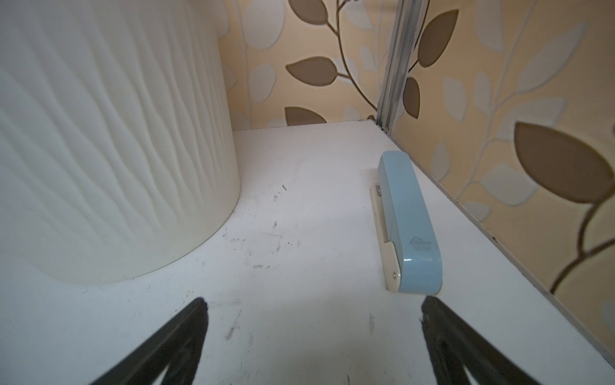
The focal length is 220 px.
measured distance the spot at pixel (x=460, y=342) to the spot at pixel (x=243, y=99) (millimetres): 485
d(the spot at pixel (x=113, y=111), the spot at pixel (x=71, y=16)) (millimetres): 44
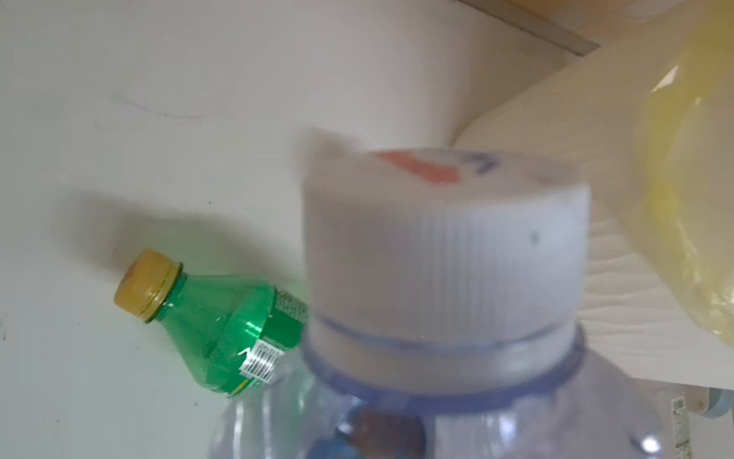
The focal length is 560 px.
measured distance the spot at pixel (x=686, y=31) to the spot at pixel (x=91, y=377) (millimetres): 345
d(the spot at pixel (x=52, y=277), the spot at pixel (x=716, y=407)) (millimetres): 642
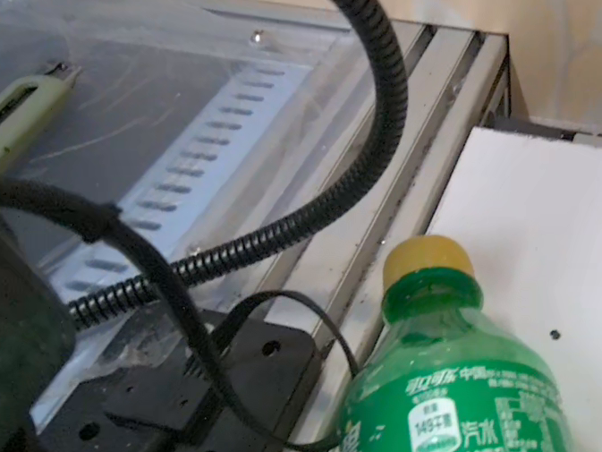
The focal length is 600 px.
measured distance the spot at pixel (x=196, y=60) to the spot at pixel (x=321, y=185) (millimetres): 129
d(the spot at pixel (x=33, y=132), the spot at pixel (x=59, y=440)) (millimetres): 171
